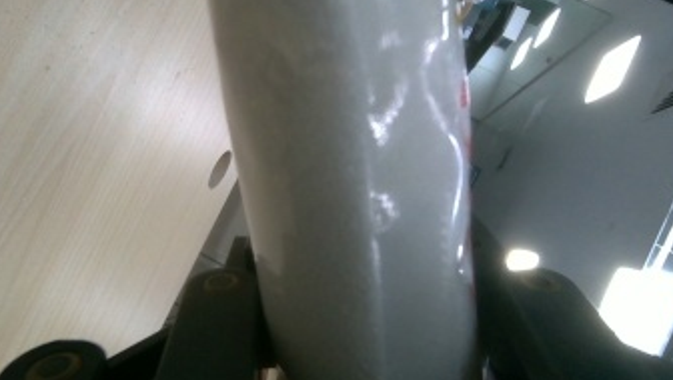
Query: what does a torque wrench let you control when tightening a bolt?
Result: how much twisting force is applied
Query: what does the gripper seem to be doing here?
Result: it seems to be holding a pale, roll-shaped item wrapped in shiny clear plastic.
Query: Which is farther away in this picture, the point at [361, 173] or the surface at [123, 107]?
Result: the surface at [123, 107]
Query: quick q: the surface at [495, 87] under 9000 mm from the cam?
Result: yes
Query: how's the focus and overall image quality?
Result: soft and a bit blurry
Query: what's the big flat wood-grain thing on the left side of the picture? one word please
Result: table
